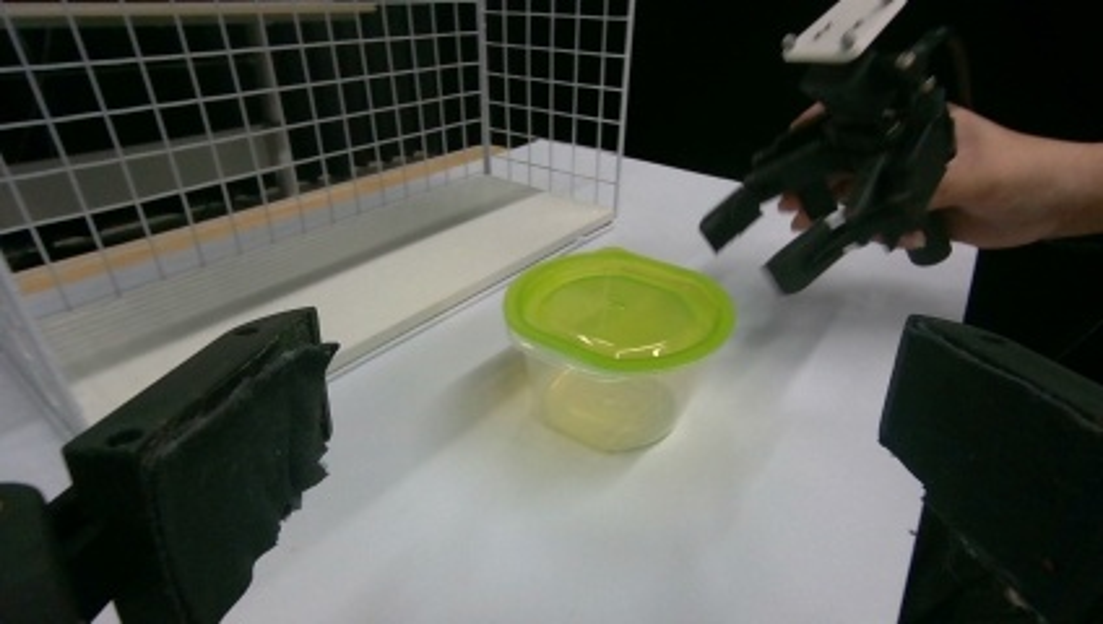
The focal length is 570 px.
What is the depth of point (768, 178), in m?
0.346
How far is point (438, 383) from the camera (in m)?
0.306
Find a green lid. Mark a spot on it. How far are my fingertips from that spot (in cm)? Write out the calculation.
Where the fingertips would meet: at (599, 349), depth: about 11.4 cm
Green lid: at (607, 305), depth: about 29.3 cm
Ahead = object depth - fingertip depth = 29.3 - 11.4 = 17.9 cm
Right of the fingertips: about 1.9 cm
Down from the fingertips: about -1.1 cm
Straight-line distance = sqrt(ahead^2 + right^2 + down^2) = sqrt(17.9^2 + 1.9^2 + (-1.1)^2) = 18.0 cm
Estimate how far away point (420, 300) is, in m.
0.355
